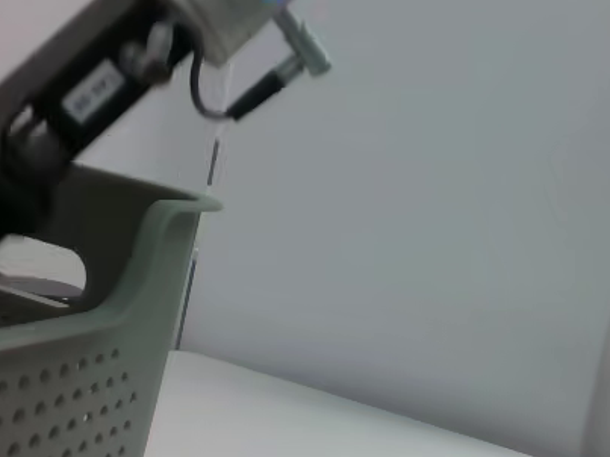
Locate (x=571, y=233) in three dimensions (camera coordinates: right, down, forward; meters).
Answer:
(0.231, 0.004, 0.789)

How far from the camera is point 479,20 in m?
0.810

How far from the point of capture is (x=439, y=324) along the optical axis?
2.707 ft

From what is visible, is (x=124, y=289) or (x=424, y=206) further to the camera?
(x=424, y=206)

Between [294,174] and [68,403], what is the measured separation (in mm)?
585

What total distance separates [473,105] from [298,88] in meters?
0.162

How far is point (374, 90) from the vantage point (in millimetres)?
840

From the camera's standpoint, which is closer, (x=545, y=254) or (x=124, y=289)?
(x=124, y=289)

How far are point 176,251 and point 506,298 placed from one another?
52.6 centimetres

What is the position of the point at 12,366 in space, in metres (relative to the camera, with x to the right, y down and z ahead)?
(-0.079, 0.038, 0.258)

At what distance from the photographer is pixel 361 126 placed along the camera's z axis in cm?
84.4

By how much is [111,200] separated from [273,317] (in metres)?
0.486

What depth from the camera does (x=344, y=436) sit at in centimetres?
71.8

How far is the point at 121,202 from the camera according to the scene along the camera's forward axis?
15.63 inches

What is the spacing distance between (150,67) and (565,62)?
1.817 feet

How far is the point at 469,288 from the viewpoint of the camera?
816mm

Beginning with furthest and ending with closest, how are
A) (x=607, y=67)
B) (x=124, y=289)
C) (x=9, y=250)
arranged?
(x=607, y=67), (x=9, y=250), (x=124, y=289)

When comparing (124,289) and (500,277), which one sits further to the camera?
(500,277)

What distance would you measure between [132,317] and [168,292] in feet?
0.124

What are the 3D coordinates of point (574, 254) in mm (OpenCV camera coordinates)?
(234, 23, 789)

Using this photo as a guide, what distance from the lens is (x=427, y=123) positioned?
32.49 inches

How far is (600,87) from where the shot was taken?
0.781 meters

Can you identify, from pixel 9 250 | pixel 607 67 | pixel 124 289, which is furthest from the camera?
pixel 607 67
